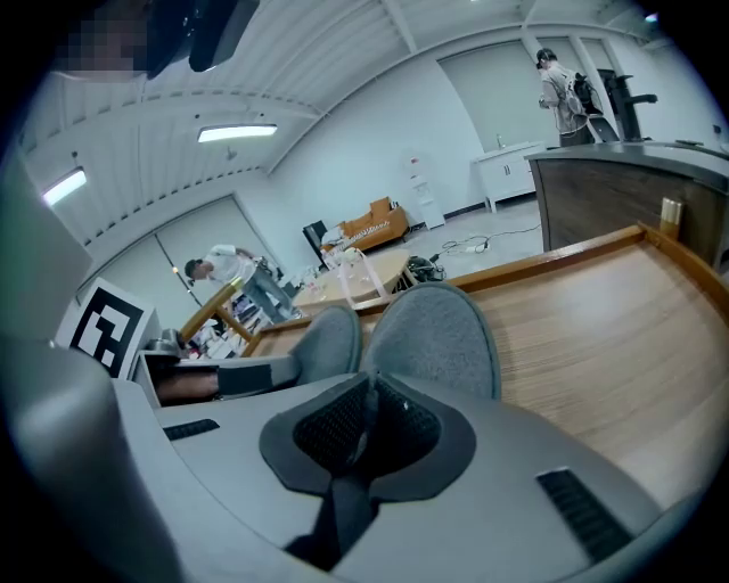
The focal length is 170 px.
Out of the spot at pixel (231, 342) and the spot at pixel (424, 224), closest to the camera is the spot at pixel (231, 342).
Out of the spot at pixel (330, 180) and the spot at pixel (499, 256), closest to the camera is the spot at pixel (499, 256).
Checking the spot at pixel (508, 287) against the spot at pixel (344, 183), the farther from the camera turns out to be the spot at pixel (344, 183).
Measured from the camera, the spot at pixel (386, 134) is 2.19 meters away.
A straight line from the spot at pixel (344, 183) to the spot at pixel (508, 287) would be 3.51 meters long.
